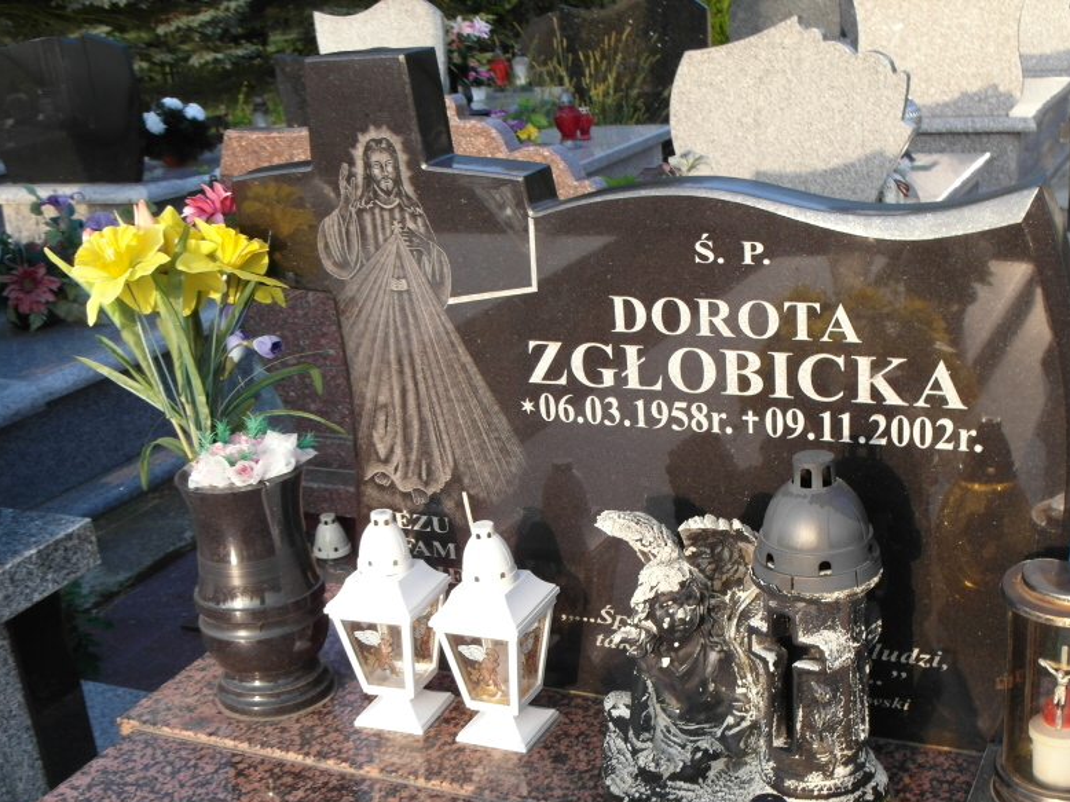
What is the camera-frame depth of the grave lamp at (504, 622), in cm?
144.0
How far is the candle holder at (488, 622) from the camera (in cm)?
144.0
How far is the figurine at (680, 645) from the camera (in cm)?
131.5
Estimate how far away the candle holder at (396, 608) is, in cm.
148.9
